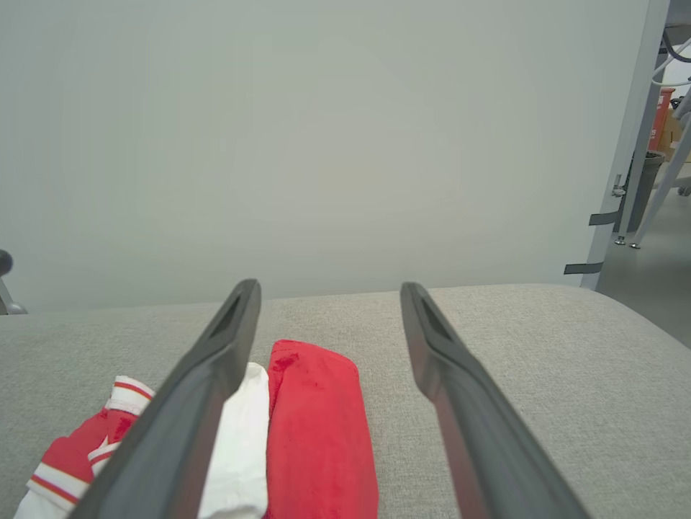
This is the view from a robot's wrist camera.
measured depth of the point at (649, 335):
0.368 m
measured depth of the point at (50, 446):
0.228 m
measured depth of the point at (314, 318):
0.409 m
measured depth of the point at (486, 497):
0.058 m
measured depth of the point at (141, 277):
0.671 m
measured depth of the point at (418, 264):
0.650 m
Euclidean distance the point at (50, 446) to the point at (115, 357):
0.121 m
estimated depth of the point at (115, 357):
0.341 m
